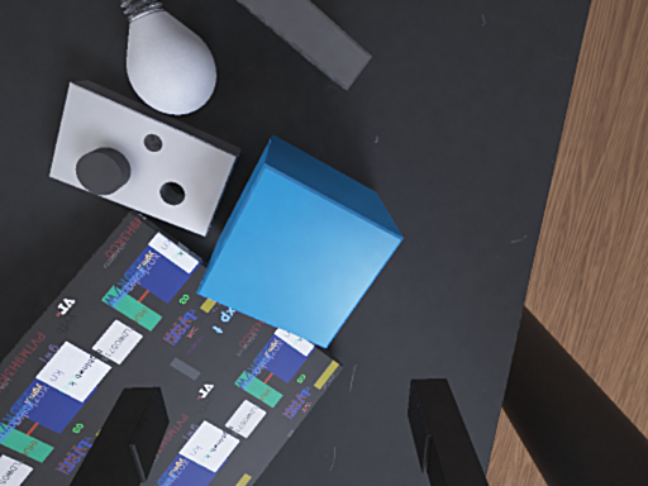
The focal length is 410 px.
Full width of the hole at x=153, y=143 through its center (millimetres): 7
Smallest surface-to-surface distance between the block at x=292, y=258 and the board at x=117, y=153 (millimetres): 6
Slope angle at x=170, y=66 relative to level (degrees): 14
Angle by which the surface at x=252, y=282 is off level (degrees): 0
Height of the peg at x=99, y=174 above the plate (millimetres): 10
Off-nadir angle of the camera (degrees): 25
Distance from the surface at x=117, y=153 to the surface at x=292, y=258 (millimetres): 85
